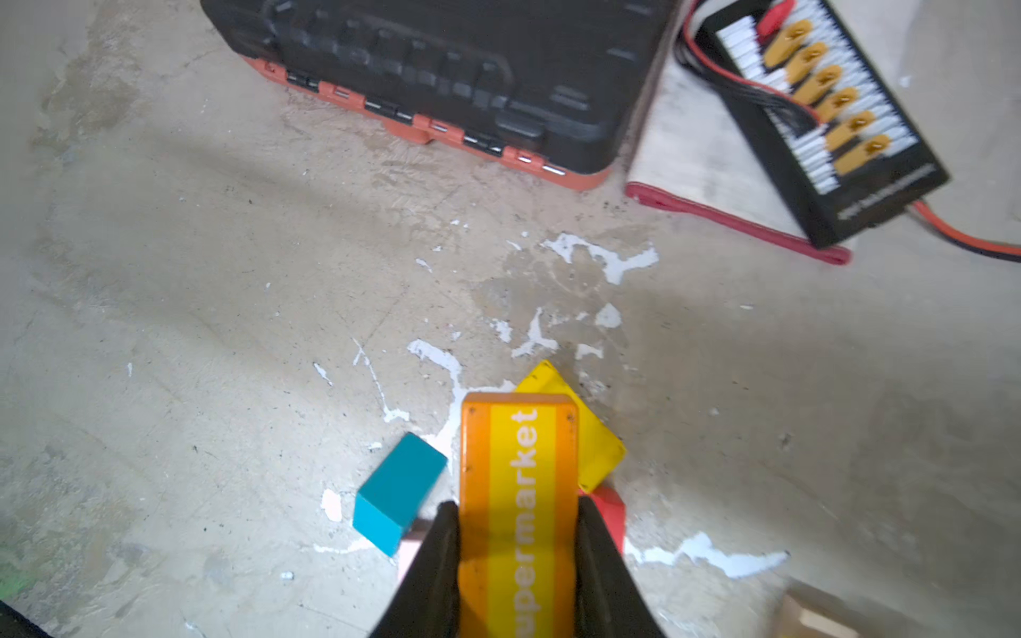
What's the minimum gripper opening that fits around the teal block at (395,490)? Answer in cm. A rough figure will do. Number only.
3
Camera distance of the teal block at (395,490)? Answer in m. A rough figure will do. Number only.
0.19
